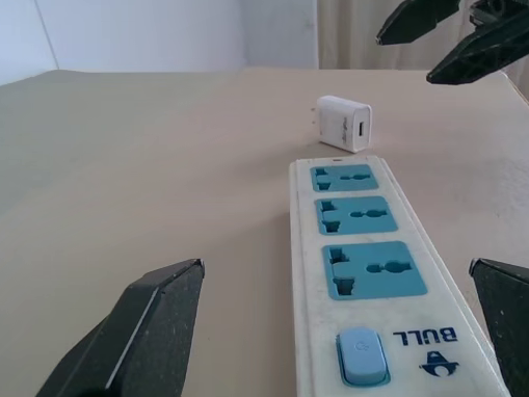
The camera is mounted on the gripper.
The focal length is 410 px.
### how wide the blue switch located at column 364, row 368 is? Give it in centimetres.
1.2

### is the white charger located at column 345, row 121 over 8cm wide
no

### Roughly how far is the white charger located at column 345, row 121 from the blue switch located at column 364, row 368 in the actual scene? Give it in centimetres.
26.0

